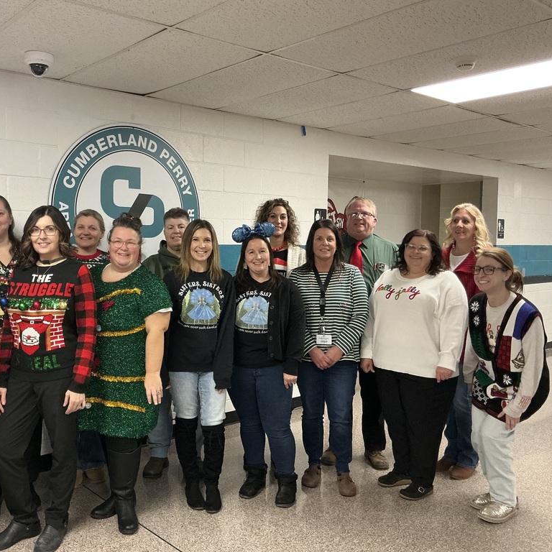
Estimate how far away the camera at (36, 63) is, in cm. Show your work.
Endpoints: (23, 61), (53, 61)
Real size ≈ 16.1 cm
Size in pixels = 53 − 23 = 30 px
Focal length ≈ 600 px
Depth = focal length × real size / size in pixels = 600 × 16.1 / 30 = 322.0 cm
